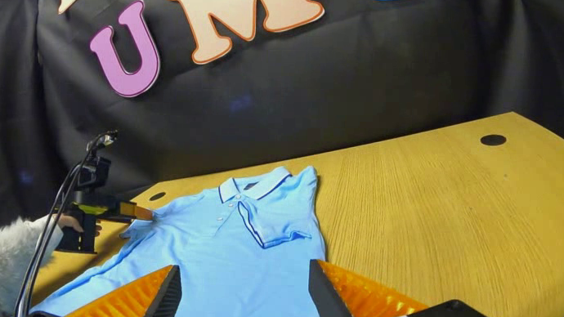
From the shirt at 226,279, how far is the folded sleeve at 283,229 (centimeters)?
=> 10.7cm
Depth to pixel 315,70, please. In centimeters, please.
=> 57.4cm
does the shirt at 226,279 exceed 50cm in distance from the camera
=> no
Work out whether pixel 217,41 or the folded sleeve at 283,229 is the more distant one.
=> pixel 217,41
Report the point-to-point distance between pixel 315,70 and pixel 261,167. In centimeters, please.
=> 31.6cm
How far off is pixel 169,213 from whoever took this picture (centimeters)?
=> 52.5cm
